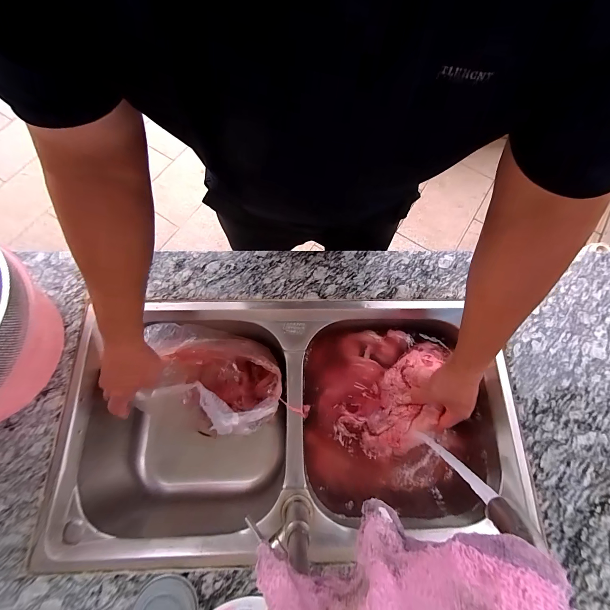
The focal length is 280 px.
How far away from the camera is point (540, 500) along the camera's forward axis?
0.431 m

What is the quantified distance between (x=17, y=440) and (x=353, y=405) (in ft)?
1.764

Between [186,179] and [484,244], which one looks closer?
[484,244]

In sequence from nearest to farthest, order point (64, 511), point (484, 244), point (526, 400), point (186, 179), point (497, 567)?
point (497, 567) → point (484, 244) → point (64, 511) → point (526, 400) → point (186, 179)

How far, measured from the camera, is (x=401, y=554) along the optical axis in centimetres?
20.6

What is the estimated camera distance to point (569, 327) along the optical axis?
519mm

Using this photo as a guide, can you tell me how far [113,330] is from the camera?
0.372 meters

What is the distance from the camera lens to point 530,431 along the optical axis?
463 mm

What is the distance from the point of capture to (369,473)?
1.601ft

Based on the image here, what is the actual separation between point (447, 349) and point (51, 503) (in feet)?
2.268

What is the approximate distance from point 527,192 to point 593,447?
18.30 inches

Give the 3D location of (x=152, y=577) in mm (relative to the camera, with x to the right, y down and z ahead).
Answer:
(-209, 373, 383)

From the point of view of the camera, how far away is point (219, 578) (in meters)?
0.386

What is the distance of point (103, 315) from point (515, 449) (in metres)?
0.655

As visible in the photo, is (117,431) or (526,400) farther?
(117,431)

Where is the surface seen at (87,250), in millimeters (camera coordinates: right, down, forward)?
(-258, -65, 332)

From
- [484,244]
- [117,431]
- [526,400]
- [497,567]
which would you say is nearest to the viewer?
[497,567]

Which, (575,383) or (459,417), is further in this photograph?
(575,383)

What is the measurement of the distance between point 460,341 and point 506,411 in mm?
177

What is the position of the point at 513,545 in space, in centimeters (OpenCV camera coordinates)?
(11.8, 13.7, 15.9)

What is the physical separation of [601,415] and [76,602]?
0.838 meters

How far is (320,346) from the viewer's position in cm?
58.9

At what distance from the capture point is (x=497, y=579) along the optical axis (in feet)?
0.491
